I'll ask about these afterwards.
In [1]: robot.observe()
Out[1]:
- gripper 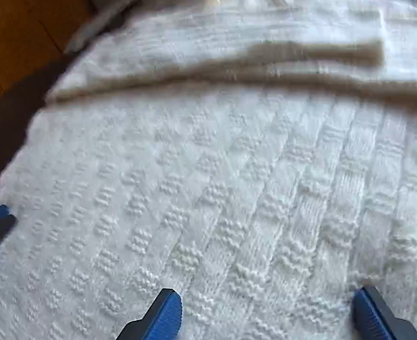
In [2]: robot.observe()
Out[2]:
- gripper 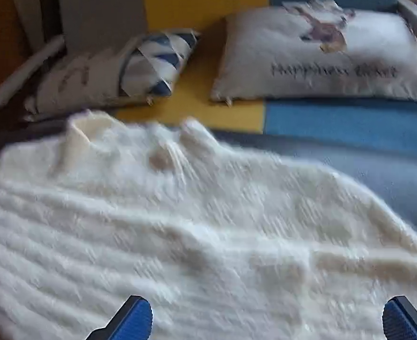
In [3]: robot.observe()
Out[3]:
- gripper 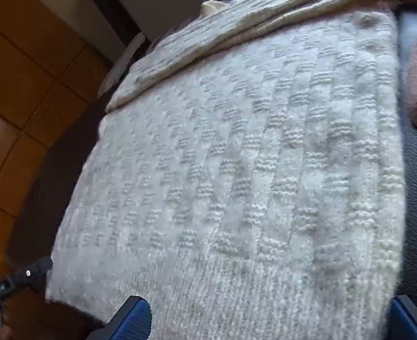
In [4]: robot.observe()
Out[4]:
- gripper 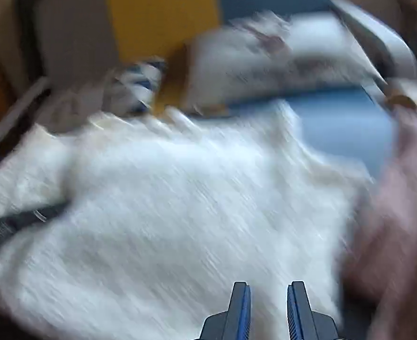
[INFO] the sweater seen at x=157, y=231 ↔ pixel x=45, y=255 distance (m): 0.113
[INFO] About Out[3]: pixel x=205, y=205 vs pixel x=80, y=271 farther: pixel x=80, y=271
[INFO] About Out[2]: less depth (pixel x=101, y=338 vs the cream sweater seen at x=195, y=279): pixel x=101, y=338
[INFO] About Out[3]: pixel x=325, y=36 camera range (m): 0.235
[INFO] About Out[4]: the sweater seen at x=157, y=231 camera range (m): 0.211
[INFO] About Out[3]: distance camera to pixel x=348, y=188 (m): 0.136
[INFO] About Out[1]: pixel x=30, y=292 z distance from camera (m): 0.164
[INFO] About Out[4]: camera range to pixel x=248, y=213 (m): 0.205
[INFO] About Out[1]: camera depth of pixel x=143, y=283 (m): 0.136
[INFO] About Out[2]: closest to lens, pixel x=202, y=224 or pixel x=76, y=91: pixel x=202, y=224
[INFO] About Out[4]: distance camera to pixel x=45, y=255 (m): 0.223
